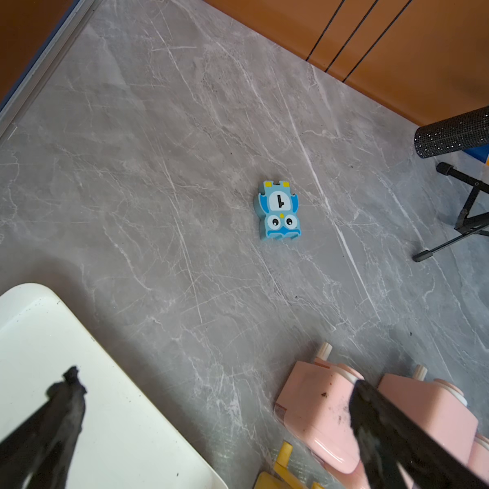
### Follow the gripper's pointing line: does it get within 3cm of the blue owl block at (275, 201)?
no

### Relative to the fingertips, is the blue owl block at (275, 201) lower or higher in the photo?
higher

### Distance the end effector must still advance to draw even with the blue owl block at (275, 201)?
10.4in

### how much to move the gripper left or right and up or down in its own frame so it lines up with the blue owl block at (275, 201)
right by 2.7in and down by 1.0in

